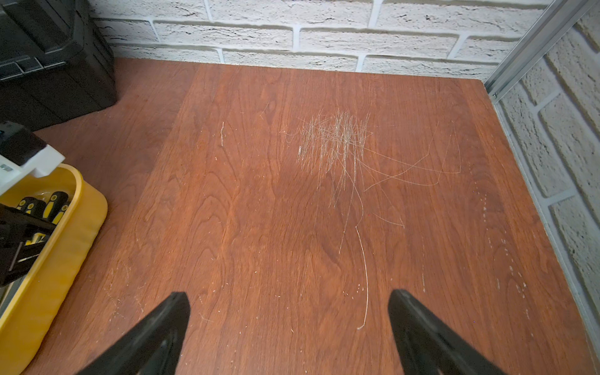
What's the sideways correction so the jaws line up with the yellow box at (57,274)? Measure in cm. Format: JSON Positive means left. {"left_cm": 27.2}
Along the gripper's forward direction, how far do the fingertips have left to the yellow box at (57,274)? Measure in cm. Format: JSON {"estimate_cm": 11.0}
